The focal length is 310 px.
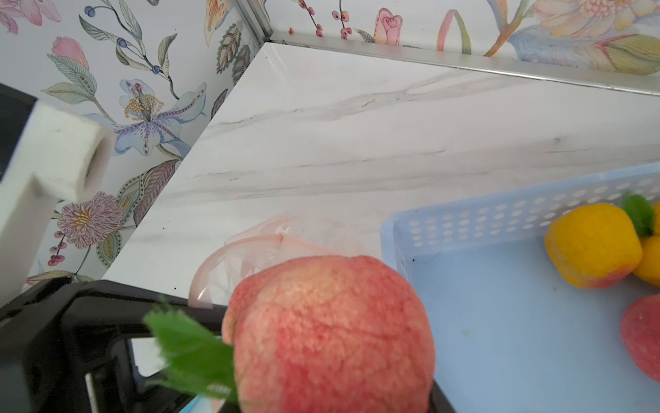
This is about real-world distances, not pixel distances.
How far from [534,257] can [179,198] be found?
48.2cm

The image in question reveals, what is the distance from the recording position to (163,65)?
53.6 centimetres

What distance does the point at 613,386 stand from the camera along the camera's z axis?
0.237m

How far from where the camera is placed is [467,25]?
1.384 ft

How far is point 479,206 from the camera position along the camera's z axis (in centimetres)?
25.7

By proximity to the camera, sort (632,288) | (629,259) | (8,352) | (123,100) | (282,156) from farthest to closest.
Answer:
(123,100) → (282,156) → (632,288) → (629,259) → (8,352)

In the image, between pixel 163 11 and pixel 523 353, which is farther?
pixel 163 11

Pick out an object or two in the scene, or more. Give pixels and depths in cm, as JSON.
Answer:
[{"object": "pink-red peach", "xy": [331, 365], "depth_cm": 6.9}]

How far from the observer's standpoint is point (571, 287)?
0.898 feet

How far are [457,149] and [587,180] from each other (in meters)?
0.154

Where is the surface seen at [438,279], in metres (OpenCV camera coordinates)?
(0.111, 0.070, 0.315)

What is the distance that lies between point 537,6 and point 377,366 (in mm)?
446

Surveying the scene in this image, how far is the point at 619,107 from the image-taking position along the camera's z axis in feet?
1.111

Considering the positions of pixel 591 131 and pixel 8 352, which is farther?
pixel 591 131

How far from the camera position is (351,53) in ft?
1.682

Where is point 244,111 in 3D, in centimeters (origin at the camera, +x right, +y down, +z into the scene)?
(-14.4, -14.8, 53.9)

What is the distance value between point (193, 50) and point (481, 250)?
0.555m

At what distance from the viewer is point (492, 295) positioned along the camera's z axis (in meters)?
0.293
